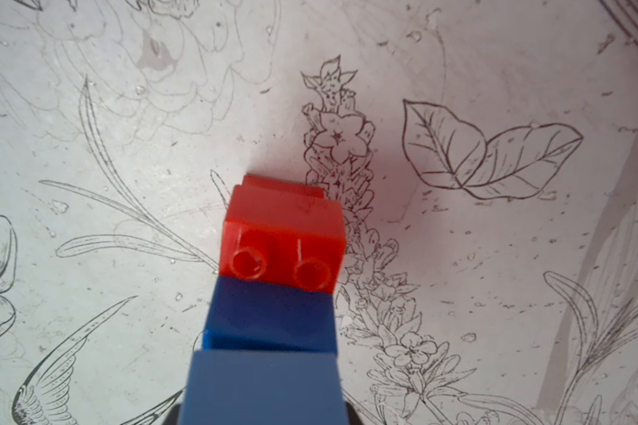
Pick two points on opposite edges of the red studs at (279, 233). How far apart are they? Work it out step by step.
Real size ≈ 3.2 cm
Edges: (224, 223), (345, 246)
Size in the image = √((345 − 224)² + (246 − 223)²) = 123 px
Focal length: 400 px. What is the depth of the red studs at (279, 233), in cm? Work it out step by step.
Depth = focal length × real size ÷ size in the image = 400 × 3.2 ÷ 123 = 10.4 cm
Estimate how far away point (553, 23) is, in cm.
13.0
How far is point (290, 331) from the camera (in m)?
0.09
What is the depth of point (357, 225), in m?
0.17
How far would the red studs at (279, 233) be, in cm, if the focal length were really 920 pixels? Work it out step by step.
Depth = focal length × real size ÷ size in the image = 920 × 3.2 ÷ 123 = 23.9 cm
